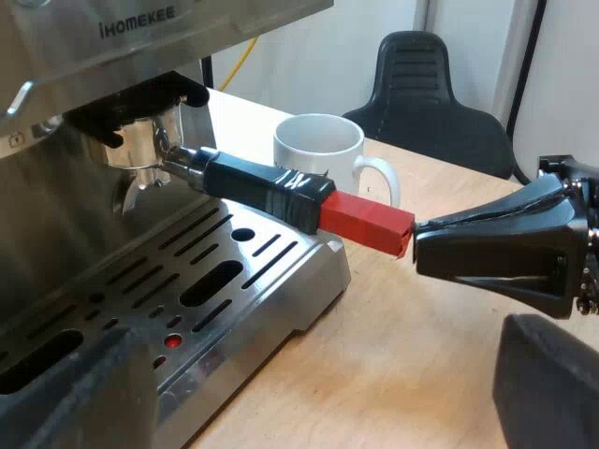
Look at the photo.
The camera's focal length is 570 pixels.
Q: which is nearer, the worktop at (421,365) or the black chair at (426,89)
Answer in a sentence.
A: The worktop is closer.
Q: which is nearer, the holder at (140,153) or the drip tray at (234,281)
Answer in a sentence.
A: The holder is closer.
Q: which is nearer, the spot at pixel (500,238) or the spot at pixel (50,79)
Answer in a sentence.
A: The spot at pixel (50,79) is closer.
